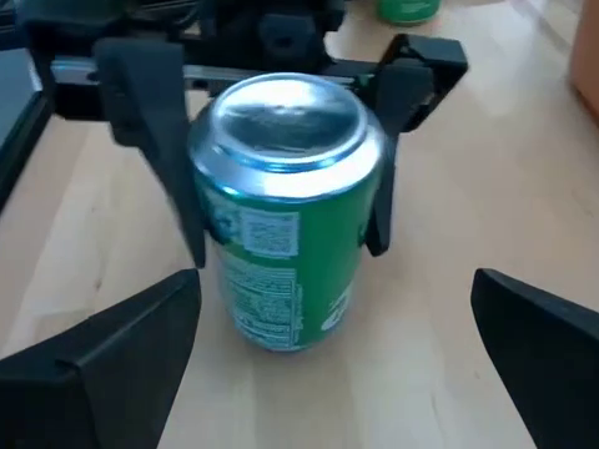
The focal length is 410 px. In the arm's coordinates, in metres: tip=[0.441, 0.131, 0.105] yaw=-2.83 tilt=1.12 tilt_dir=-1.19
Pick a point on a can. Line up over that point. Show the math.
Can: at (285, 237)
Spot straight below the gripper: (357, 419)
Error right in the image ≈ -0.017 m
Error up in the image ≈ 0.023 m
Image right, in the arm's axes = (cos(yaw), sin(yaw)) = (cos(-2.83), sin(-2.83)) = (-0.952, -0.307)
Image up, in the arm's axes = (-sin(yaw), cos(yaw)) = (0.307, -0.952)
Move = error right · image right + error up · image up = -0.017 · (-0.952, -0.307) + 0.023 · (0.307, -0.952) = (0.023, -0.017) m
Target = tip + move = (0.441, 0.131) + (0.023, -0.017) = (0.464, 0.114) m
Length of the move = √(0.023² + (-0.017)²) = 0.029 m
Lined up before the move (within 0.02 m)? 0.029 ≥ 0.02, so no
